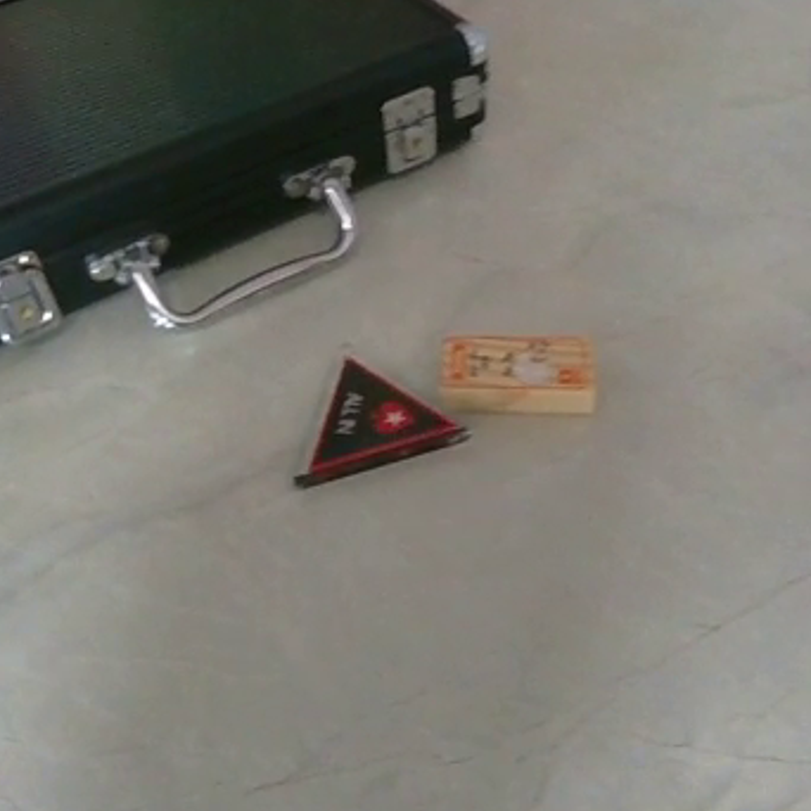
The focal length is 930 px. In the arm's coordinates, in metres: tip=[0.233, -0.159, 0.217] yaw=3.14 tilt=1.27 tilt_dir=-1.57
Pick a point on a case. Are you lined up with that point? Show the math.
Case: pixel (136, 98)
Spot straight below the gripper: below the image
Error right in the image ~ -0.117 m
Error up in the image ~ 0.333 m
Image right, in the arm's axes = (cos(yaw), sin(yaw)) = (cos(3.14), sin(3.14)) = (-1.000, 0.002)
Image up, in the arm's axes = (-sin(yaw), cos(yaw)) = (-0.002, -1.000)
Move = error right * image right + error up * image up = -0.117 * (-1.000, 0.002) + 0.333 * (-0.002, -1.000) = (0.116, -0.333) m
New position = tip + move = (0.233, -0.159) + (0.116, -0.333) = (0.349, -0.492) m
Length of the move = sqrt(0.116**2 + (-0.333)**2) = 0.353 m
Lined up (within 0.02 m)? 0.353 >= 0.02, so no
